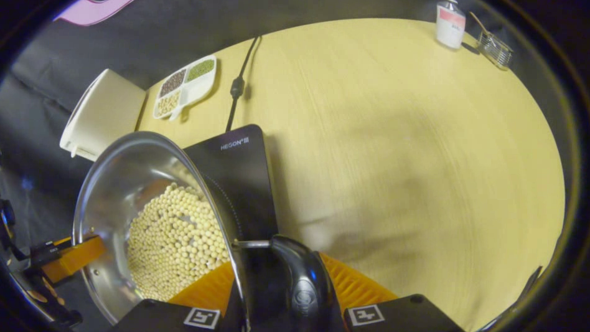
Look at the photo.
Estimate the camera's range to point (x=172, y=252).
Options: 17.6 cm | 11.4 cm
17.6 cm
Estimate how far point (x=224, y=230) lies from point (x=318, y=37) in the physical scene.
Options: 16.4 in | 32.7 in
16.4 in
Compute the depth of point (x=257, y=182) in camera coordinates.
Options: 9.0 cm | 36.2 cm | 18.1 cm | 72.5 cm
18.1 cm
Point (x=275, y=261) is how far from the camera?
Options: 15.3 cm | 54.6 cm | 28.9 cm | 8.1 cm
15.3 cm
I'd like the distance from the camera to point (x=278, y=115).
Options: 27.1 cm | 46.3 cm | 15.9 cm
27.1 cm
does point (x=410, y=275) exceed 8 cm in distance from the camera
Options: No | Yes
Yes
